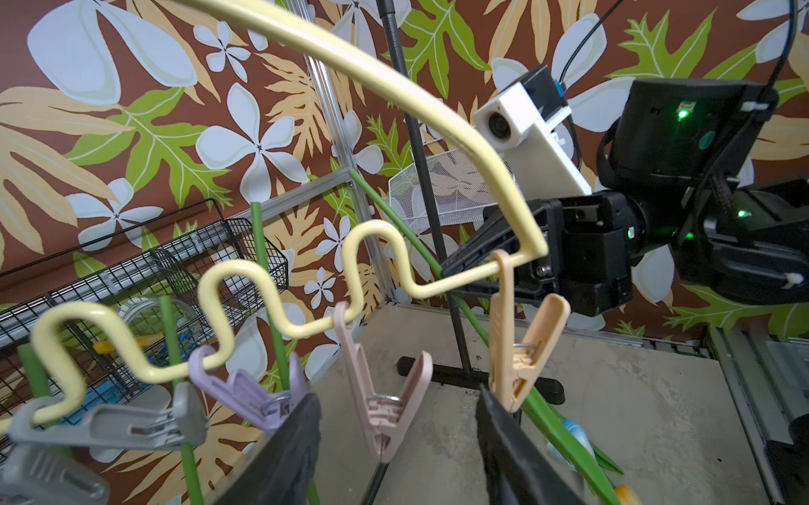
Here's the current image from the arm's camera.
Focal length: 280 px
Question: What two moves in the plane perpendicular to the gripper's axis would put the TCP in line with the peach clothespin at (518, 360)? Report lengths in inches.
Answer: right: 2.3 inches / down: 0.8 inches

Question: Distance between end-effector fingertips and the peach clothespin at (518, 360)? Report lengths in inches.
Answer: 2.8 inches

